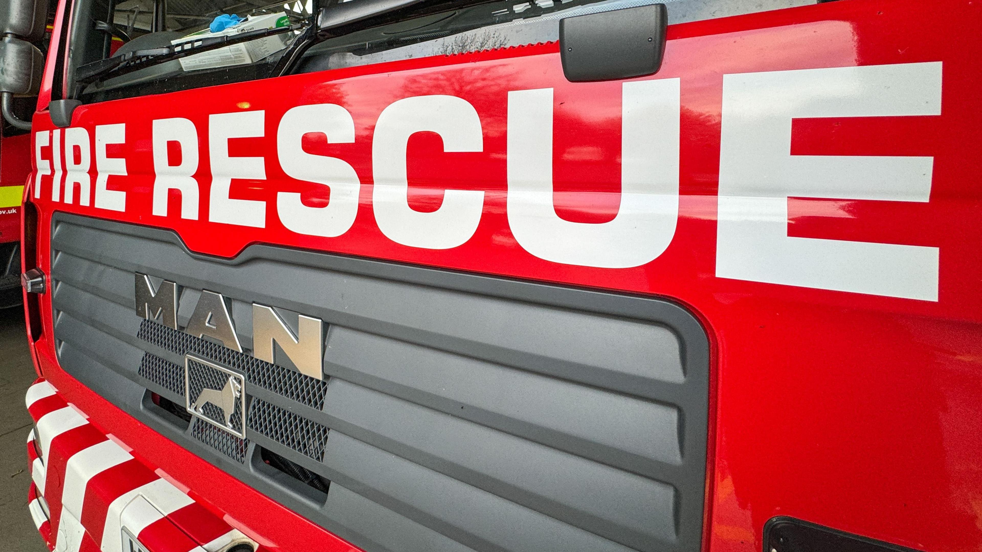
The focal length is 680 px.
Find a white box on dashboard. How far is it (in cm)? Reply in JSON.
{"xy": [241, 48], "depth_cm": 153.6}
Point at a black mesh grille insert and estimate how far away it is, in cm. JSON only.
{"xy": [239, 363], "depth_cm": 148.8}
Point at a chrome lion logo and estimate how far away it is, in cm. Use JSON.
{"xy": [215, 394], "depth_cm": 153.8}
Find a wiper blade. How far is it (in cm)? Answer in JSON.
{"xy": [169, 53], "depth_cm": 167.0}
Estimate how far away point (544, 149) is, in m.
1.050
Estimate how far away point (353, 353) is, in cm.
127.0
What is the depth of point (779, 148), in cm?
88.2
